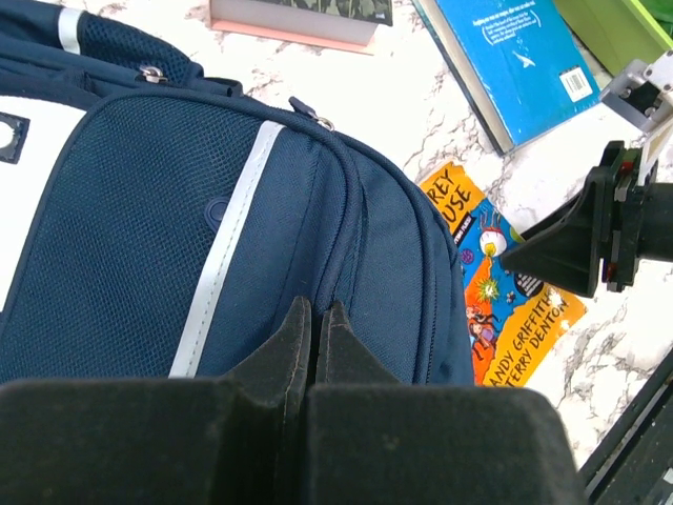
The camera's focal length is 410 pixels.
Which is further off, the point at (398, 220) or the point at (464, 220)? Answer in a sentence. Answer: I think the point at (464, 220).
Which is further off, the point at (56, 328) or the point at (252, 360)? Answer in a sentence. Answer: I think the point at (56, 328).
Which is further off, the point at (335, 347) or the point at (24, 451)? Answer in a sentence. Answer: I think the point at (335, 347).
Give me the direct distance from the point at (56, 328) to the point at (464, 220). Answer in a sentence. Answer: I get 318 mm.
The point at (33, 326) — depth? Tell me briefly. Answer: Around 153 mm.
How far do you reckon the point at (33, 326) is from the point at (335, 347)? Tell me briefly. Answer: Somewhere around 127 mm.
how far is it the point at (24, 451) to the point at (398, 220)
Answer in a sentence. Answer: The distance is about 159 mm.
